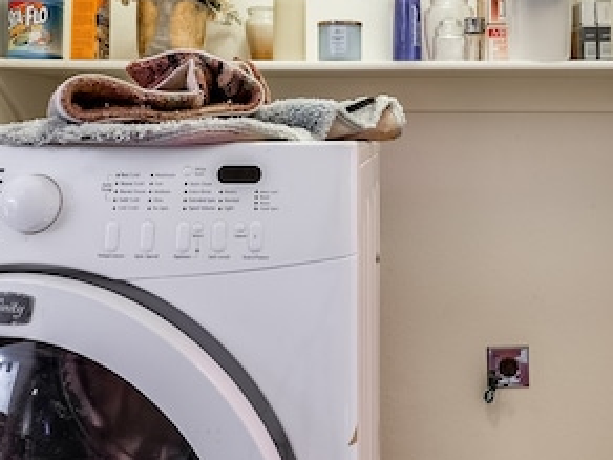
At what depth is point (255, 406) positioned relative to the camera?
0.65 meters

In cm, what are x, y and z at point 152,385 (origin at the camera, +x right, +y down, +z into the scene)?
(-14, 15, 63)

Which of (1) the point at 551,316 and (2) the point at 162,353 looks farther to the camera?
(1) the point at 551,316

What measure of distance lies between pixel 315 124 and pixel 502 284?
76 cm

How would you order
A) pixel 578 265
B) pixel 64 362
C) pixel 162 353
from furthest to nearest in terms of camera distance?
1. pixel 578 265
2. pixel 64 362
3. pixel 162 353

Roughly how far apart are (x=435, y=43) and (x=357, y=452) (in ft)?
2.93

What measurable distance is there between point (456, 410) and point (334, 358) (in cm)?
86

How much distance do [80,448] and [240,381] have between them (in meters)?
0.27

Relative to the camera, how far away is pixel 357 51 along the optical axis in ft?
3.98

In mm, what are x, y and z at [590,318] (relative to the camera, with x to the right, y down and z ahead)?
(659, 203, 1309)

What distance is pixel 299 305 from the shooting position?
635 millimetres

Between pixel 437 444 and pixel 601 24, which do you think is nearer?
pixel 601 24

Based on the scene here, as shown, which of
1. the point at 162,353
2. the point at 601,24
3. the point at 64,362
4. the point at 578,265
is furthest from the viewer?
the point at 578,265

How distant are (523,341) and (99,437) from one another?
92 cm

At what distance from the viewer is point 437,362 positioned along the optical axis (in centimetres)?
137

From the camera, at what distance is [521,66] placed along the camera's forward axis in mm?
1080

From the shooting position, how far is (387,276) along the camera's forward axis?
138 centimetres

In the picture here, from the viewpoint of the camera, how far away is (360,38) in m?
1.22

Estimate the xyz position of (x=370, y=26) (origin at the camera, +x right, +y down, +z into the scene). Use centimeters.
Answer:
(15, -47, 134)

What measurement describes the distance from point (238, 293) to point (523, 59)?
32.0 inches

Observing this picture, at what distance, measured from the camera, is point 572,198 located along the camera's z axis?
1.29 metres

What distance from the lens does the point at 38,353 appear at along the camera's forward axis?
2.51ft

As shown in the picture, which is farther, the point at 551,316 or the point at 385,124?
the point at 551,316
